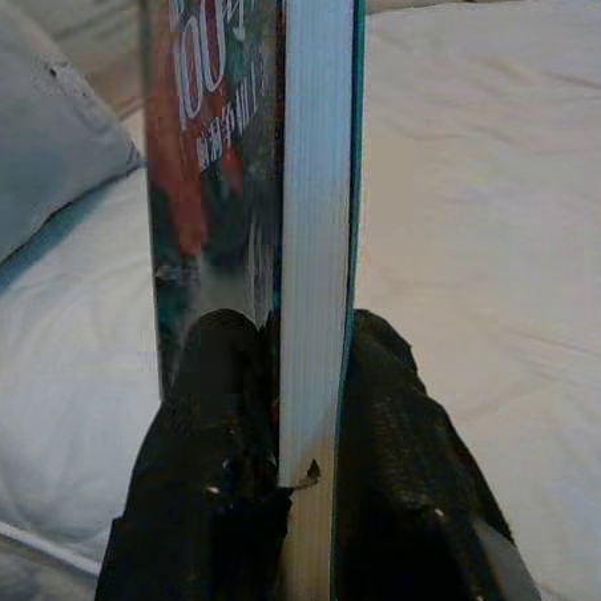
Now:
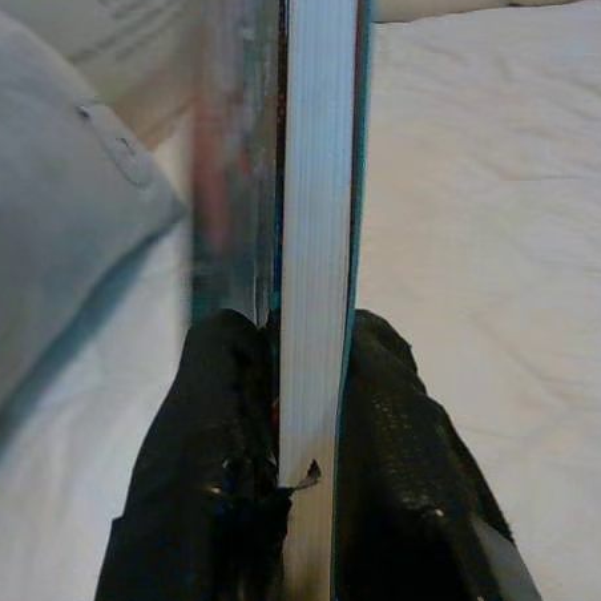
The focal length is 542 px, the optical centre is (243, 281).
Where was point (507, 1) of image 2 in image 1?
out of view
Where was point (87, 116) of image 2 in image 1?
[54, 73]
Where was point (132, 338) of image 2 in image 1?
[86, 246]
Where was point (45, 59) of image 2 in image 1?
[25, 28]
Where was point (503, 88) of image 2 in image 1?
[433, 69]
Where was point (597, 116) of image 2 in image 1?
[502, 92]
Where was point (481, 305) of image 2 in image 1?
hidden
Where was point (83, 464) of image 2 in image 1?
[37, 322]
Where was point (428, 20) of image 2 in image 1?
[389, 12]
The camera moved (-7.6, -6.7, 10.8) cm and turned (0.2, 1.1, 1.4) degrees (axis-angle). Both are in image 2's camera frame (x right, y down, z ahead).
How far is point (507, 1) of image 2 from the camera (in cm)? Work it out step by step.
Same point in image 1: out of view, so can't triangulate
Depth by eye ≈ 97.1 cm
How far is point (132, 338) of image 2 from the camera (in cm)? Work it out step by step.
Same point in image 1: (86, 246)
Lens distortion: small
Without the rotation = (86, 246) rotated by (-0.2, -1.1, -1.4) degrees = (74, 252)
Disparity in y = 252 - 338 = -86 px
Pixels from centre = 252 - 281 = -29 px
Depth = (focal length × move down - pixels from centre × move ahead) / disparity = (542 × (-6.7) - (-29) × 10.8) / (-86) = (-3631.4 - (-313.2)) / (-86) = -3318.2 / (-86) = 38.6 cm
